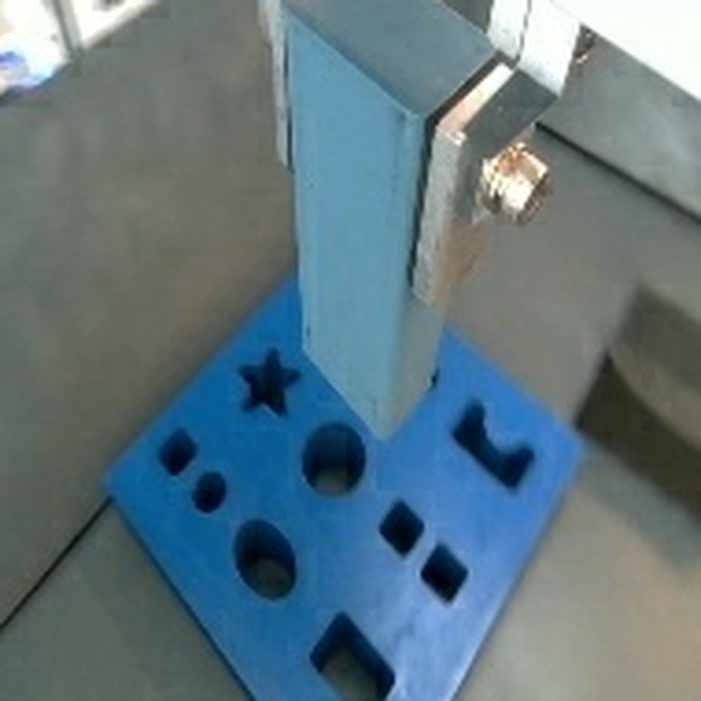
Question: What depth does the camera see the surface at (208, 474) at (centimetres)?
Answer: 37.9

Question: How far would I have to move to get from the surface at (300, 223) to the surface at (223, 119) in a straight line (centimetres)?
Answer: 33.3

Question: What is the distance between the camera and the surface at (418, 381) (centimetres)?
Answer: 18.4

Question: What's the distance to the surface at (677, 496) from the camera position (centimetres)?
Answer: 42.1

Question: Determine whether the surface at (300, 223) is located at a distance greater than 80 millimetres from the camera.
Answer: Yes.

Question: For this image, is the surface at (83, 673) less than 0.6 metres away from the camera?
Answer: Yes.

